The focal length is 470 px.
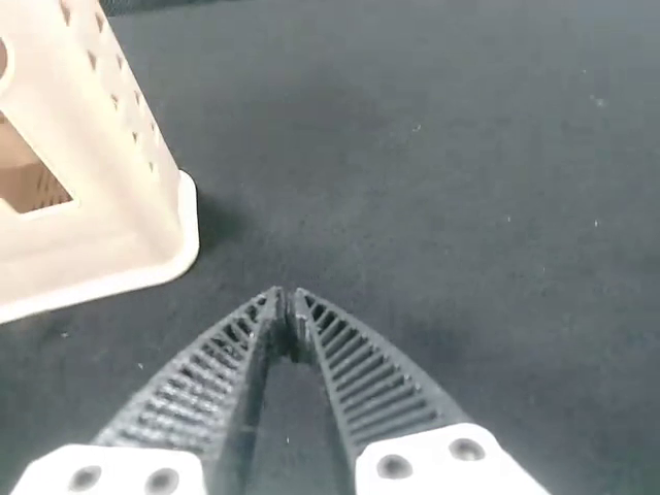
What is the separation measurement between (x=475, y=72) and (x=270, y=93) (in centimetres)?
11.9

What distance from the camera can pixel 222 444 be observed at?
8.1 centimetres

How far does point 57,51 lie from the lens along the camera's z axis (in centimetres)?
13.2

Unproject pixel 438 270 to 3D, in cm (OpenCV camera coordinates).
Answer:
(4.8, 1.3, 19.6)

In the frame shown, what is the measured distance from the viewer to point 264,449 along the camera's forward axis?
0.162 metres

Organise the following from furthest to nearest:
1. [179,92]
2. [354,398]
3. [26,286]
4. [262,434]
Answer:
[179,92] → [26,286] → [262,434] → [354,398]

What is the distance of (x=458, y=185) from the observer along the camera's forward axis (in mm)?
221

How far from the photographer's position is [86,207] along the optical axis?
168 millimetres

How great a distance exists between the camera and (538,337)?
17.4cm

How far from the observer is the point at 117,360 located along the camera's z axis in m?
0.187

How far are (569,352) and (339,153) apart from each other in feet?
0.452

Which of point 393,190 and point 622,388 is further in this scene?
point 393,190

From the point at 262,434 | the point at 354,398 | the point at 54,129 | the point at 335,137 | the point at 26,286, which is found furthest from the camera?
the point at 335,137

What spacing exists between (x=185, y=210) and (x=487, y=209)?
0.141 metres

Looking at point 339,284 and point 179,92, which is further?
point 179,92

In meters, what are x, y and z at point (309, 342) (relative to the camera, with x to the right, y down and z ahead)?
(-0.004, 0.026, 0.117)

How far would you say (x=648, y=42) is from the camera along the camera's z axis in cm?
26.7

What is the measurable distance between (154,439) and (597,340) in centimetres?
15.7

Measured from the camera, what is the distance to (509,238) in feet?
0.659

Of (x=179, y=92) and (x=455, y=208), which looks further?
(x=179, y=92)

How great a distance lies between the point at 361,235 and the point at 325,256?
1.9 cm

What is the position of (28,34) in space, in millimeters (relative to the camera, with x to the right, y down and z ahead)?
(-79, -55, 124)

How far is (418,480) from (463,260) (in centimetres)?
13.5
